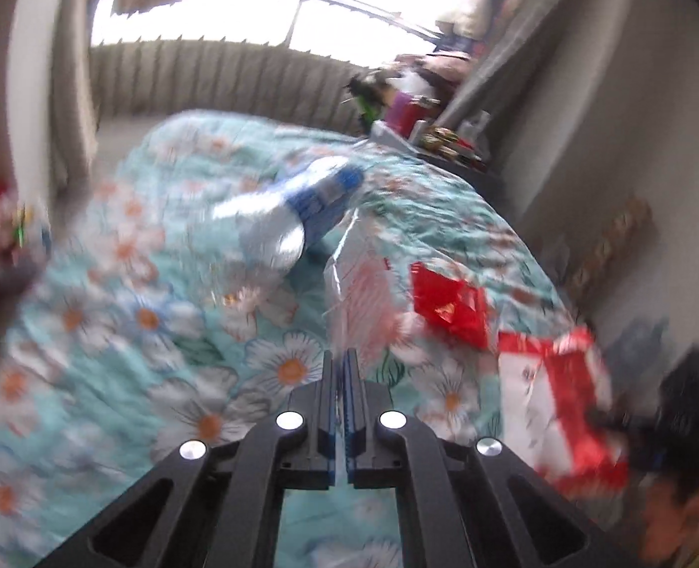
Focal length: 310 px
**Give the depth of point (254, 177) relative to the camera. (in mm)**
That's 313 mm.

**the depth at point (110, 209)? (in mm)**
About 208 mm from the camera.

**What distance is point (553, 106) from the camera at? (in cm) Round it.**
Looks like 101 cm.

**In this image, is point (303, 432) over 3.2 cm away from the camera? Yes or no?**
yes

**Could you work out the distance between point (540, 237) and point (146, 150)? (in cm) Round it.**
That's roughly 167 cm.

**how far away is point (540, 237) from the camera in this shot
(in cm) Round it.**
Point (540, 237) sits about 138 cm away.

